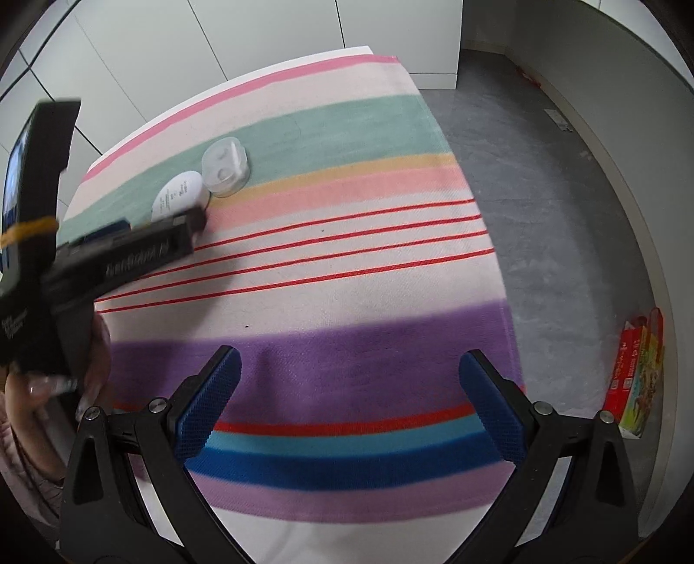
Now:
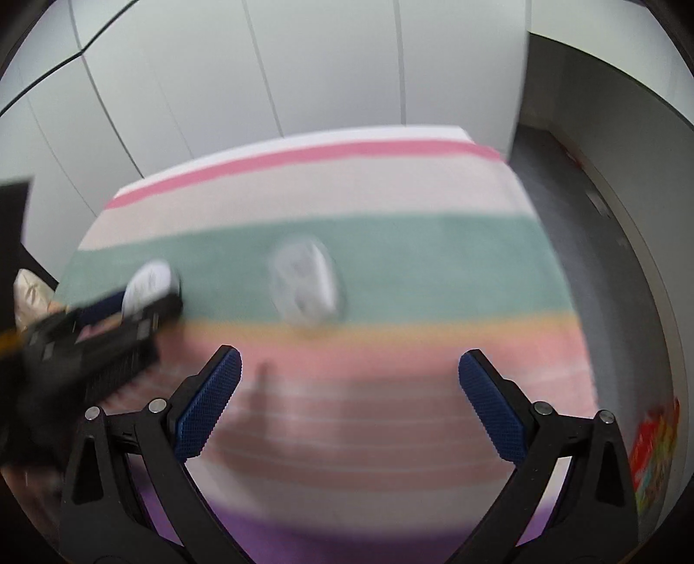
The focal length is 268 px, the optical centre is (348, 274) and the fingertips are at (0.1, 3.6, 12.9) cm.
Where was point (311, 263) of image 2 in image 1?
[227, 151]
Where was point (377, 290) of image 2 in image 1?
[272, 157]
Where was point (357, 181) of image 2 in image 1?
[270, 98]
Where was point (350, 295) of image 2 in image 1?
[254, 165]
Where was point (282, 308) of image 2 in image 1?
[209, 182]
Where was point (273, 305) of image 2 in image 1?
[204, 183]
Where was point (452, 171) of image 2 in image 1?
[346, 77]
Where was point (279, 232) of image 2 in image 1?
[211, 143]
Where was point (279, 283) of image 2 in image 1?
[208, 169]
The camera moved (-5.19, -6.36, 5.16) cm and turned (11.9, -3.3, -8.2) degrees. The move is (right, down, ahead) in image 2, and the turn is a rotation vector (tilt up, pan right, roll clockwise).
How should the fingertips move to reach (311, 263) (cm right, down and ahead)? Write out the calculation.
In image 1: (227, 151)
Lens distortion: too large to triangulate
Depth ≈ 16.3 cm
Right of the camera = (x − centre x) × depth / focal length = (311 − 348) × 16.3 / 268 = -2.3 cm
Down from the camera = (y − centre y) × depth / focal length = (263 − 274) × 16.3 / 268 = -0.7 cm
Offset = (right, down, depth) − fingertips = (-2.3, -0.7, 16.3) − (0.1, 3.6, 12.9) = (-2.4, -4.3, 3.4) cm
Between the fingers? no
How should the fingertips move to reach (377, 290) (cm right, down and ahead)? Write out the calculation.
In image 1: (272, 157)
Lens distortion: too large to triangulate
Depth ≈ 15.2 cm
Right of the camera = (x − centre x) × depth / focal length = (377 − 348) × 15.2 / 268 = 1.6 cm
Down from the camera = (y − centre y) × depth / focal length = (290 − 274) × 15.2 / 268 = 0.9 cm
Offset = (right, down, depth) − fingertips = (1.6, 0.9, 15.2) − (0.1, 3.6, 12.9) = (1.5, -2.7, 2.3) cm
Between the fingers? no
